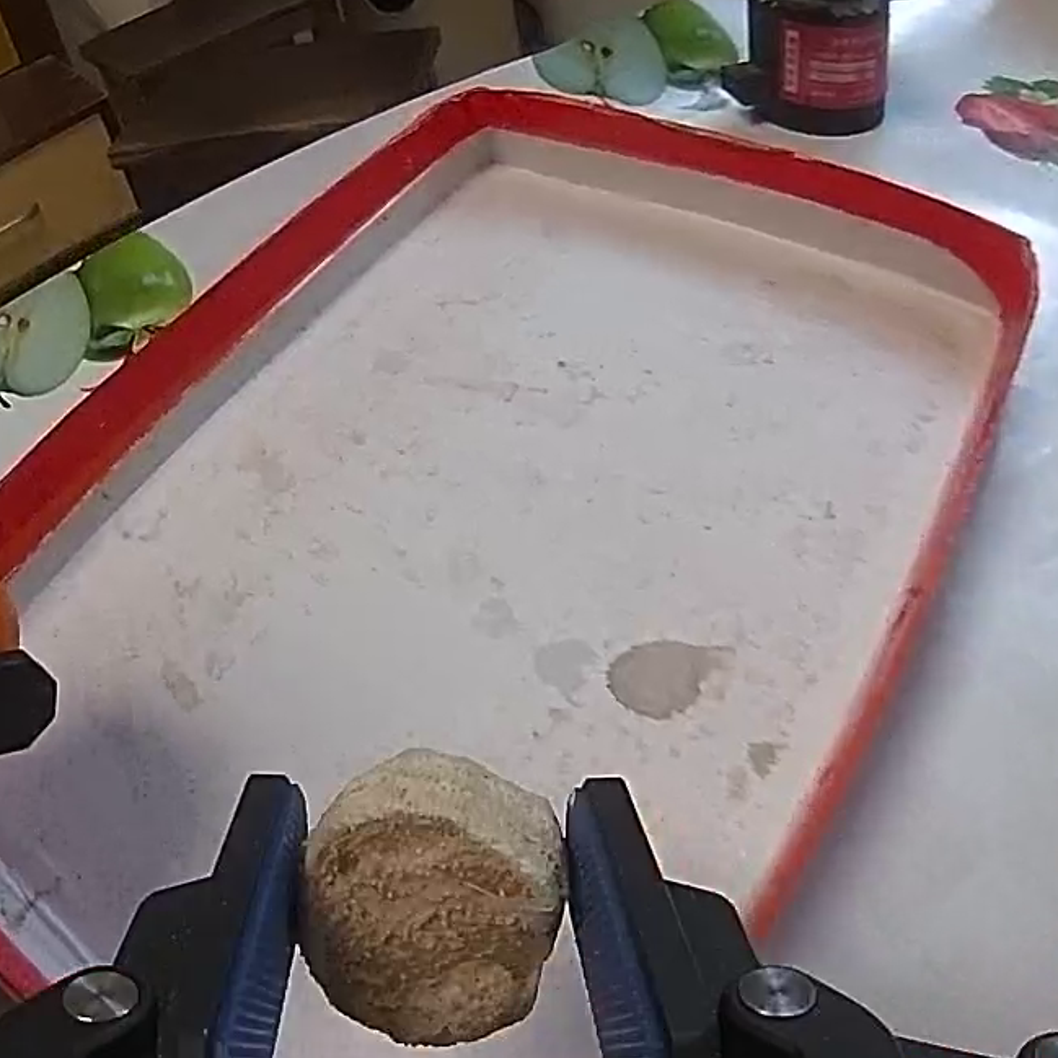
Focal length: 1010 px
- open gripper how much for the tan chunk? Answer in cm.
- Approximately 2.8 centimeters.
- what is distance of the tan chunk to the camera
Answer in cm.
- Approximately 9.9 centimeters.
